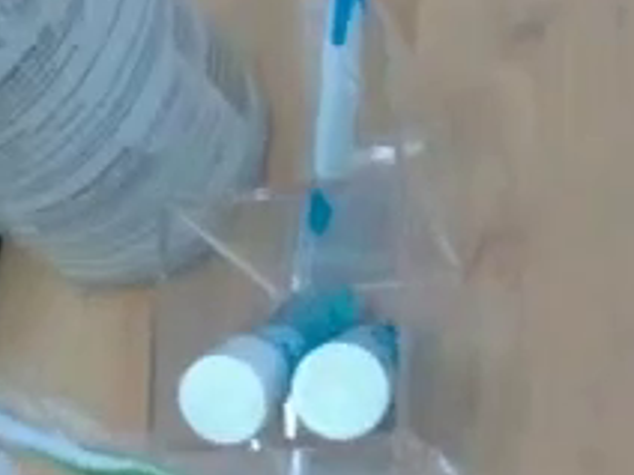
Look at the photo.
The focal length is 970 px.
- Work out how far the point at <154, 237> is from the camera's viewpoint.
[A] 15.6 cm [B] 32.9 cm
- [B]
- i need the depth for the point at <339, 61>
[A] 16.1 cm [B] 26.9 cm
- [B]
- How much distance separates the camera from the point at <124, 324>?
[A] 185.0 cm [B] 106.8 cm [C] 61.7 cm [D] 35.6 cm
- [D]
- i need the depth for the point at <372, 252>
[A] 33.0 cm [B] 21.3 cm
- [A]
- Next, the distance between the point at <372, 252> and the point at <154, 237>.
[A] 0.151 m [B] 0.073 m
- [B]
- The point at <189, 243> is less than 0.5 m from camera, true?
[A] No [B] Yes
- [B]
